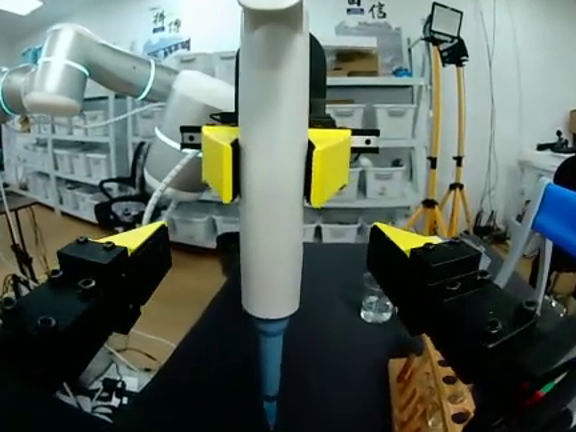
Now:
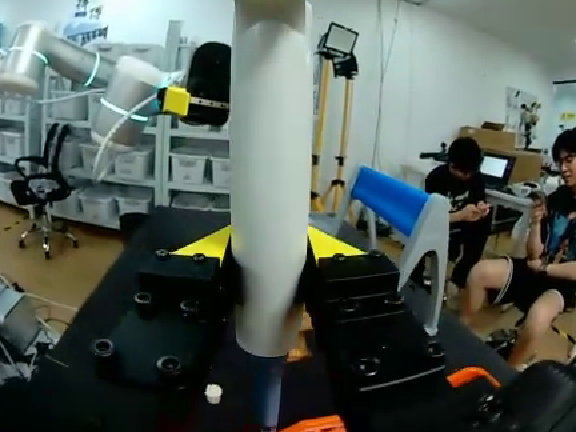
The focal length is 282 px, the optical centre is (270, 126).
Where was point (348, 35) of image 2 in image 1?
[453, 15]
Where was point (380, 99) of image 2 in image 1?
[490, 86]
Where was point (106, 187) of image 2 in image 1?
[201, 206]
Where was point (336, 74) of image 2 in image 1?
[444, 62]
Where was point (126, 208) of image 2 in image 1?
[224, 227]
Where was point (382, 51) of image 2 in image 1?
[485, 31]
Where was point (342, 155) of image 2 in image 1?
[459, 154]
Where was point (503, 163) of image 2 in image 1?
out of view
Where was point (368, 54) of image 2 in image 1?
[474, 35]
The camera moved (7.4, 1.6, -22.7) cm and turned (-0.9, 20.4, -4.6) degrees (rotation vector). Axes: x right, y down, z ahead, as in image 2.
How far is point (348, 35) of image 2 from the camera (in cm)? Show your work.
Match in image 1: (453, 15)
Lens distortion: too large to triangulate
Estimated depth: about 199.8 cm
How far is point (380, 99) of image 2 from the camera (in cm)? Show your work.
Match in image 1: (490, 86)
Lens distortion: too large to triangulate
Estimated depth: about 281.4 cm
